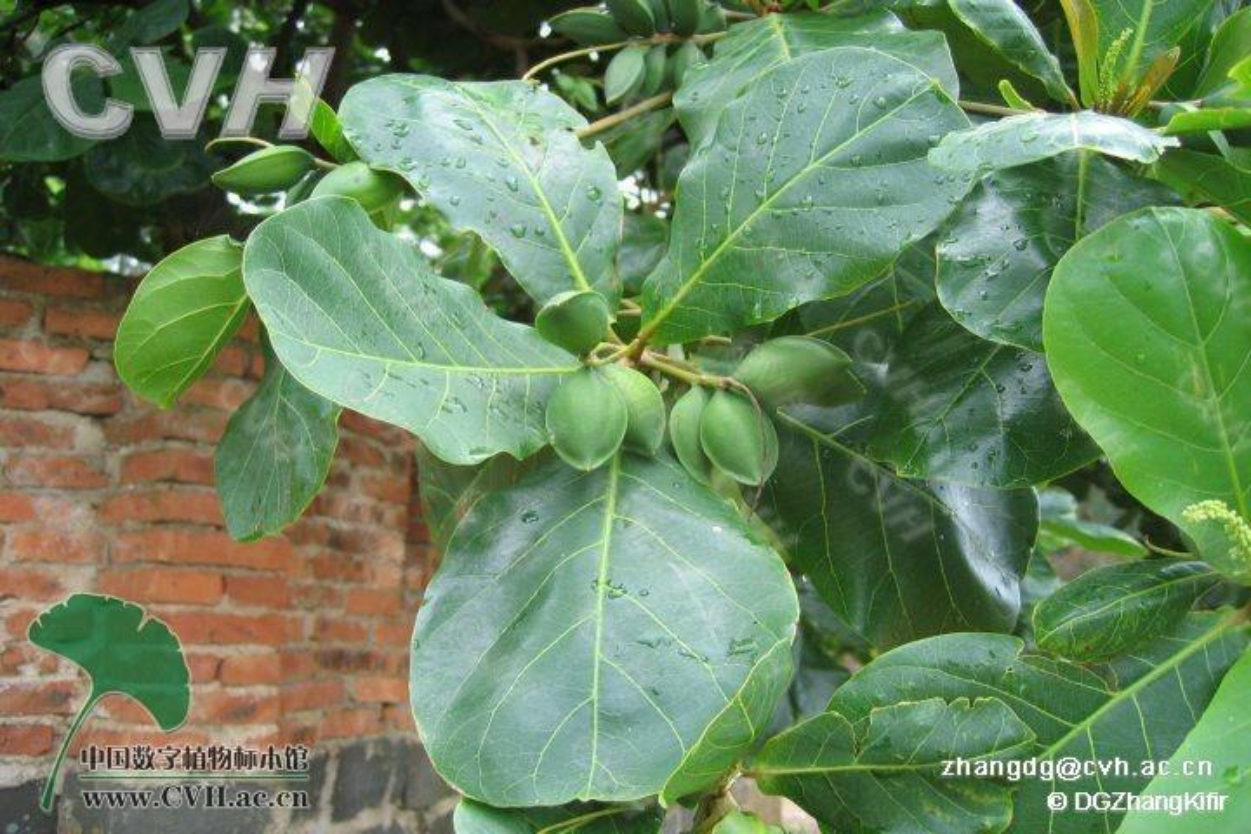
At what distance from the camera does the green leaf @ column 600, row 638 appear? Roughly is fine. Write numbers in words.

seven hundred eighteen millimetres

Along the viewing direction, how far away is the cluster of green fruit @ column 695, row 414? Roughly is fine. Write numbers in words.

seven hundred sixty-five millimetres

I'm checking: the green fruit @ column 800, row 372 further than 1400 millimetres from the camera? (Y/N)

N

